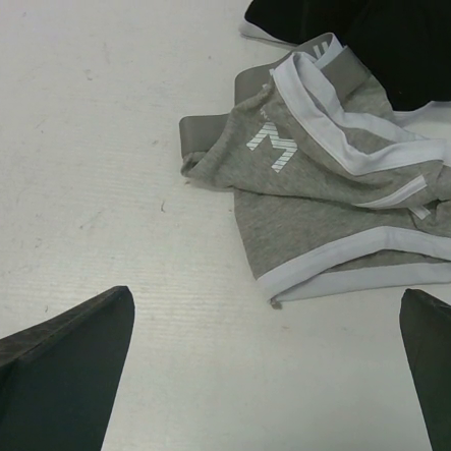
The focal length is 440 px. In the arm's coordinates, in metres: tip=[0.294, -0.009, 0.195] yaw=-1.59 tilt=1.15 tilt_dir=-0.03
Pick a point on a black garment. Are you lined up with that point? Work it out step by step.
Black garment: at (396, 42)
Spot straight below the gripper: (259, 336)
Offset right in the picture: about 0.102 m
Offset up in the picture: about 0.219 m
Picture right, in the arm's axes = (cos(yaw), sin(yaw)) = (cos(-1.59), sin(-1.59)) = (-0.019, -1.000)
Picture up, in the arm's axes = (-sin(yaw), cos(yaw)) = (1.000, -0.019)
Move = offset right * picture right + offset up * picture up = 0.102 * (-0.019, -1.000) + 0.219 * (1.000, -0.019) = (0.217, -0.106) m
Target = tip + move = (0.294, -0.009) + (0.217, -0.106) = (0.511, -0.115) m
Distance to move = sqrt(0.217^2 + (-0.106)^2) = 0.242 m
Lined up (within 0.02 m)? 0.242 >= 0.02, so no
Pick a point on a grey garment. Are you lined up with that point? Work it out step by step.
Grey garment: at (336, 205)
Spot straight below the gripper: (259, 336)
Offset right in the picture: about 0.060 m
Offset up in the picture: about 0.103 m
Picture right, in the arm's axes = (cos(yaw), sin(yaw)) = (cos(-1.59), sin(-1.59)) = (-0.019, -1.000)
Picture up, in the arm's axes = (-sin(yaw), cos(yaw)) = (1.000, -0.019)
Move = offset right * picture right + offset up * picture up = 0.060 * (-0.019, -1.000) + 0.103 * (1.000, -0.019) = (0.102, -0.062) m
Target = tip + move = (0.294, -0.009) + (0.102, -0.062) = (0.396, -0.071) m
Distance to move = sqrt(0.102^2 + (-0.062)^2) = 0.119 m
Lined up (within 0.02 m)? 0.119 >= 0.02, so no
